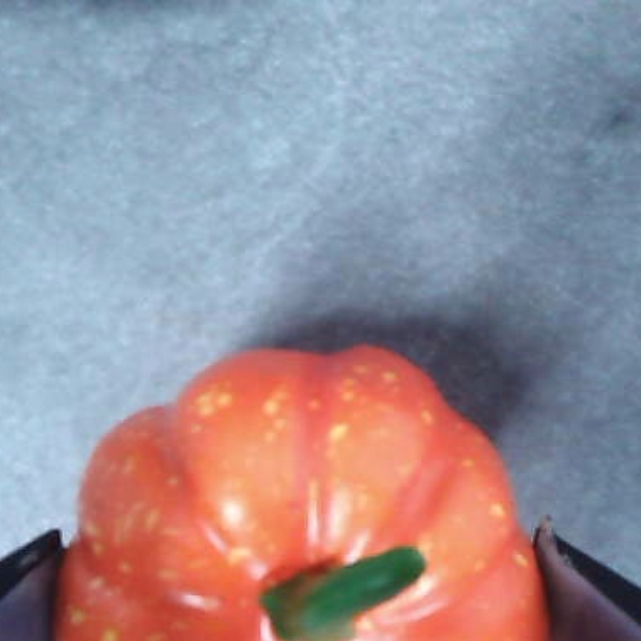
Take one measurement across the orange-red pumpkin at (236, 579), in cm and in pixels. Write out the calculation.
Real size: about 6.6 cm
Opposite edges: (60, 579), (538, 579)
Apparent size = 538 - 60 = 478 px
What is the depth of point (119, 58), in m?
0.155
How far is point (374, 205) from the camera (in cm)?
15.3
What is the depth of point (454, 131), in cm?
14.9
